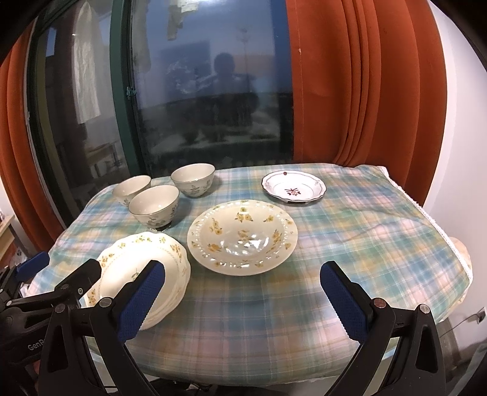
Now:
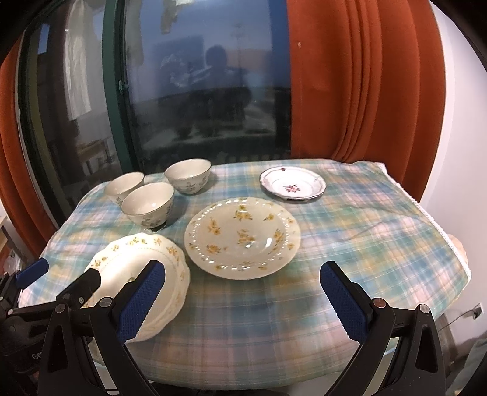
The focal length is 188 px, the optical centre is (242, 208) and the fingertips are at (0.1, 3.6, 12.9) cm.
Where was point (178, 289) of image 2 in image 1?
[179, 283]
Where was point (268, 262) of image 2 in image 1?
[265, 260]
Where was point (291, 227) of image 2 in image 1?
[289, 228]
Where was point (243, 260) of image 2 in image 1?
[242, 258]
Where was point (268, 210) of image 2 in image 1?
[268, 211]
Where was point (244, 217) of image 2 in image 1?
[245, 219]
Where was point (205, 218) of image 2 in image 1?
[208, 219]
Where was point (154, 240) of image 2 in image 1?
[159, 238]
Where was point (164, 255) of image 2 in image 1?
[168, 253]
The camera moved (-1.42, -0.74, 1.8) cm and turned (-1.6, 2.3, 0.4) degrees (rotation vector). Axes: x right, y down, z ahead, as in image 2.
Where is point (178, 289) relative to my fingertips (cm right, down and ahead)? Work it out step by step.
Same point in image 1: (179, 283)
Lens distortion: large, but it has little effect on this depth
Without the rotation = (179, 283) rotated by (1.6, -2.3, -0.4) degrees = (172, 278)
Disparity in y = 278 − 289 = -11 px
Pixels from centre = 278 − 208 = 70 px
Depth = (focal length × move down − pixels from centre × move ahead) / disparity = (188 × (-0.74) − 70 × 1.8) / (-11) = (-139.12 − 126) / (-11) = -265.12 / (-11) = 24.1 cm
Right of the camera ≈ -9.2 cm
Down from the camera ≈ 11.6 cm
From the fingertips = (right, down, depth) − fingertips = (-9.2, 11.6, 24.1) − (0.1, 3.6, 12.9) = (-9.3, 8.0, 11.2) cm
Between the fingers? no
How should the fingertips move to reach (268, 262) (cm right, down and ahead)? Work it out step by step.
Same point in image 1: (265, 260)
Lens distortion: too large to triangulate
Estimated depth ≈ 26.8 cm
Right of the camera ≈ 3.8 cm
Down from the camera ≈ 8.0 cm
From the fingertips = (right, down, depth) − fingertips = (3.8, 8.0, 26.8) − (0.1, 3.6, 12.9) = (3.7, 4.4, 13.9) cm
Between the fingers? no
